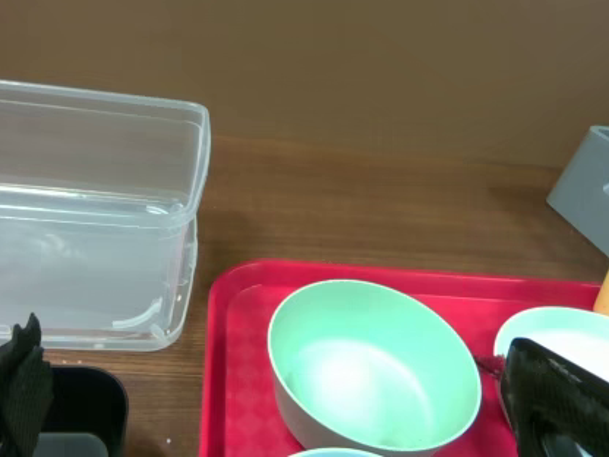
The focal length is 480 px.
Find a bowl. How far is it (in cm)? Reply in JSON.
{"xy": [378, 378], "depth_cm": 30.8}
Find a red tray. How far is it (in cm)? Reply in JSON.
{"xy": [475, 301], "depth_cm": 39.6}
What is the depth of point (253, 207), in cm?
47.3
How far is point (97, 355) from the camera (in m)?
0.295
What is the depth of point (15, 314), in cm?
29.6
